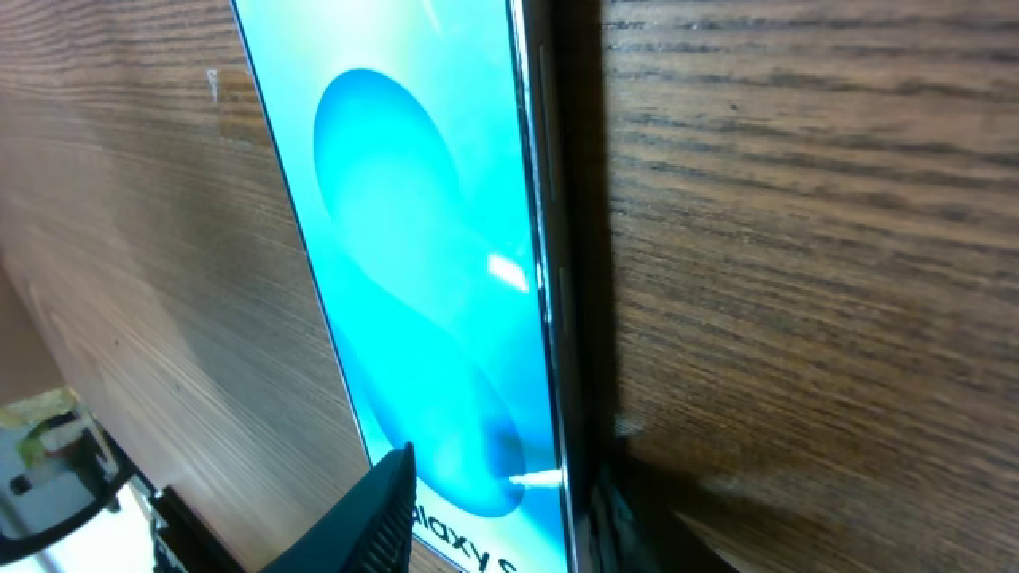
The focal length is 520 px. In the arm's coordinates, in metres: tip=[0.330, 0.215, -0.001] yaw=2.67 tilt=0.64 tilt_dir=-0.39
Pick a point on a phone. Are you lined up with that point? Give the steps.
Phone: at (405, 81)
Going straight down, the gripper lands at: (517, 460)
Gap right in the picture ≈ -0.021 m
Gap up in the picture ≈ 0.066 m
Picture right, in the arm's axes = (cos(yaw), sin(yaw)) = (cos(2.67), sin(2.67)) = (-0.891, 0.454)
Picture up, in the arm's axes = (-sin(yaw), cos(yaw)) = (-0.454, -0.891)
Move = gap right × picture right + gap up × picture up = -0.021 × (-0.891, 0.454) + 0.066 × (-0.454, -0.891) = (-0.011, -0.068) m
New position = tip + move = (0.330, 0.215) + (-0.011, -0.068) = (0.319, 0.147) m
Distance to move = √((-0.011)² + (-0.068)²) = 0.069 m
Lined up (within 0.02 m)? 0.069 ≥ 0.02, so no
